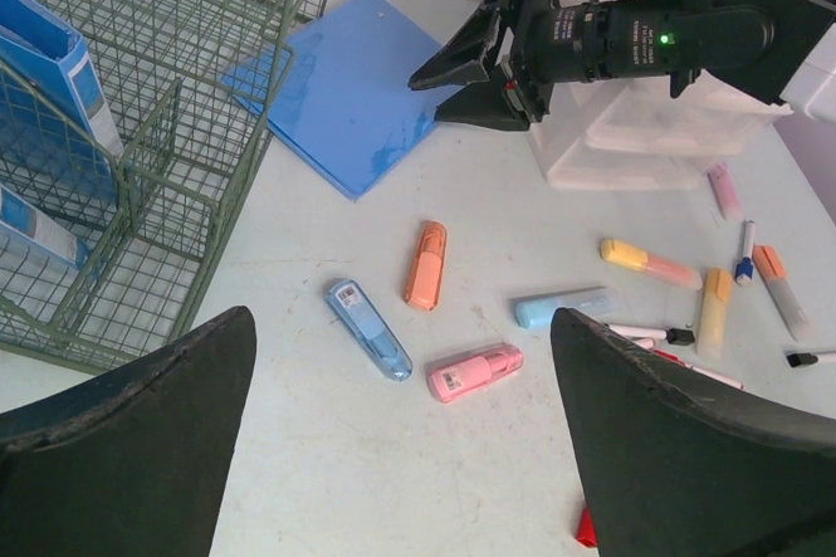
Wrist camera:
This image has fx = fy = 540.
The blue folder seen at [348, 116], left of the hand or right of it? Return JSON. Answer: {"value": "left"}
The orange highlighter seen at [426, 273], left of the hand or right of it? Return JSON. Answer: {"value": "right"}
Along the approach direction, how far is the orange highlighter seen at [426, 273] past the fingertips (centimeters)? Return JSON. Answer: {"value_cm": 18.6}
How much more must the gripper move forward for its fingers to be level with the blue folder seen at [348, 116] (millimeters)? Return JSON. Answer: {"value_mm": 338}
